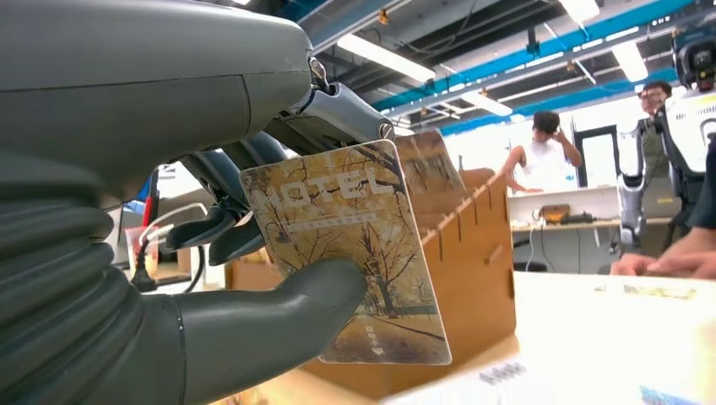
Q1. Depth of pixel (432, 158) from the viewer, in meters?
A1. I'd estimate 0.290 meters.

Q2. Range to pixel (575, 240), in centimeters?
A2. About 246.6 centimeters from the camera.

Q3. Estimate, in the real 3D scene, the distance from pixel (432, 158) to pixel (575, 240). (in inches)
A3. Best guess: 102.8 inches.

